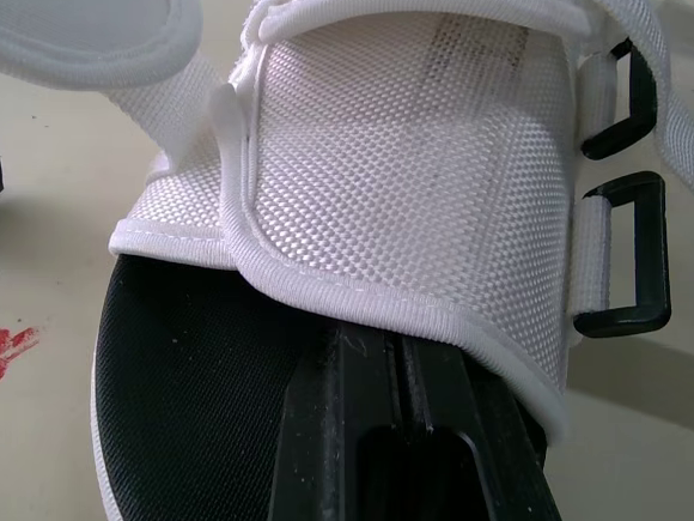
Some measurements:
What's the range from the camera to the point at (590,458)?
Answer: 0.101 m
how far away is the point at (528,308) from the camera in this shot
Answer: 0.077 m
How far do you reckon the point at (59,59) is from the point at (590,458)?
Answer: 0.122 m
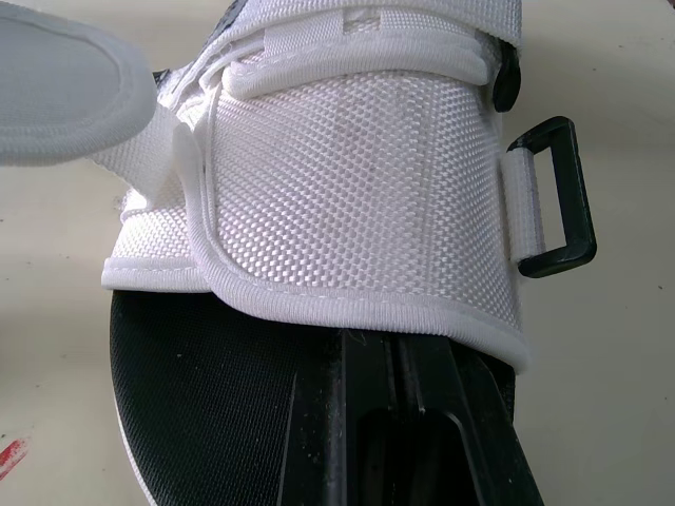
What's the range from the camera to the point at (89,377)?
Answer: 0.107 m
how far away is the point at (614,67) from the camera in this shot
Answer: 0.198 m
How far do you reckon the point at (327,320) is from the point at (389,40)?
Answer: 0.056 m
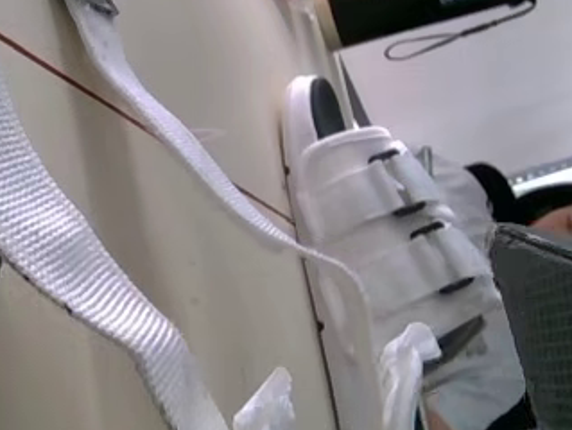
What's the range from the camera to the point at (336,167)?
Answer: 0.354 m
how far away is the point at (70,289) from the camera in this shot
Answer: 0.093 m
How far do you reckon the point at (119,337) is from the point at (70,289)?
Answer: 0.010 m
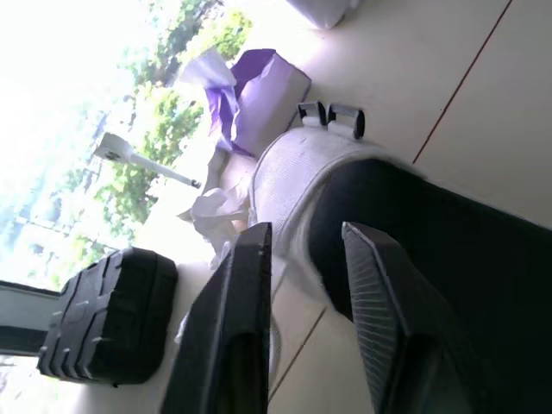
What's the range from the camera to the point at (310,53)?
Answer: 0.382 m
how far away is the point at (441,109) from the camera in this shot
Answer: 0.210 m
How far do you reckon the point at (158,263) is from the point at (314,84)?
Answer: 0.289 m
